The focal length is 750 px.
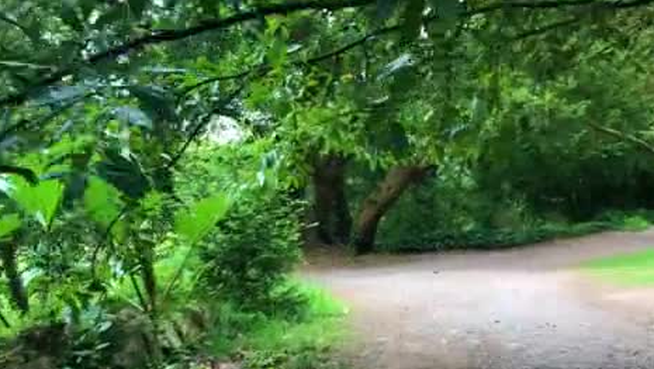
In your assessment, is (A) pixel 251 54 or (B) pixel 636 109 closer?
(A) pixel 251 54

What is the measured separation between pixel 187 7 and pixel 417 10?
27.8 inches

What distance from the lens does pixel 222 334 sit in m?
7.69

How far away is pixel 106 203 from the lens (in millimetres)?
2672

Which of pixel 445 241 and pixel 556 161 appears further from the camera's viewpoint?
pixel 556 161

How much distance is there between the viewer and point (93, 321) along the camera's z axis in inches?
212

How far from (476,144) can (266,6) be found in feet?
7.20

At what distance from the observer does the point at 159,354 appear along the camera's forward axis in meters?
6.07

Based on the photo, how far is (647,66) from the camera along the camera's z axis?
9042 millimetres

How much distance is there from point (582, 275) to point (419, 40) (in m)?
11.5

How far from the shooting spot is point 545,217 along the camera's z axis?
25.4 meters

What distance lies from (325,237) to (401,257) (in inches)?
111

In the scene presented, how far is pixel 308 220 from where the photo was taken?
21.2 meters

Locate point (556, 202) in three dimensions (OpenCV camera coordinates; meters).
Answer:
(8.06, 0.62, 26.56)

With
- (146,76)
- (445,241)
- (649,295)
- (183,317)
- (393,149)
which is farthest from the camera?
(445,241)

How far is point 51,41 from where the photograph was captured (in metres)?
1.95

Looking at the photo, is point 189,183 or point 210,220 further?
point 189,183

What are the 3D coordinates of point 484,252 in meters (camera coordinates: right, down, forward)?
(3.91, 1.69, 18.71)

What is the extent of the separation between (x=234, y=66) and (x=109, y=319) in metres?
3.08

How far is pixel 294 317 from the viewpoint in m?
8.90

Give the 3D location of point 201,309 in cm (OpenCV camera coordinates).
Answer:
(-132, 131, 791)

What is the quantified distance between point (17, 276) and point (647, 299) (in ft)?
27.3

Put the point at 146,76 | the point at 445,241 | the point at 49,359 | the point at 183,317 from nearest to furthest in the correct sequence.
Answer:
the point at 146,76 → the point at 49,359 → the point at 183,317 → the point at 445,241
